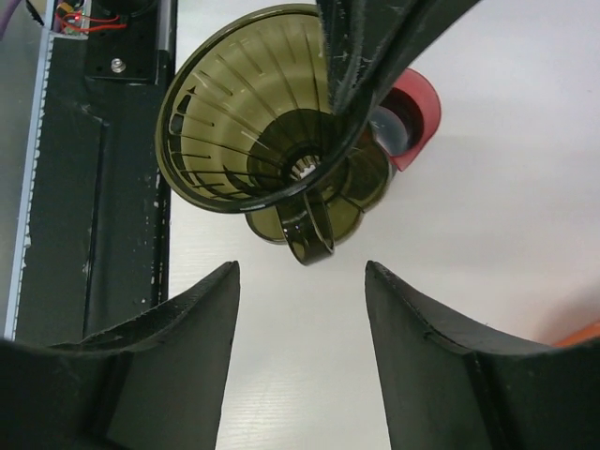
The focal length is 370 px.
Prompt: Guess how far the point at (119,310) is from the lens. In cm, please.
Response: approximately 34.7 centimetres

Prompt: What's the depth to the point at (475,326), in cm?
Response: approximately 8.2 centimetres

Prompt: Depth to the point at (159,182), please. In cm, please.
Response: approximately 37.6 centimetres

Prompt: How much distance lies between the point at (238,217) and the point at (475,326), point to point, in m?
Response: approximately 0.319 metres

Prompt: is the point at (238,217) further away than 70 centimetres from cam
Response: no

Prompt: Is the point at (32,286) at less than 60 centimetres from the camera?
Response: yes

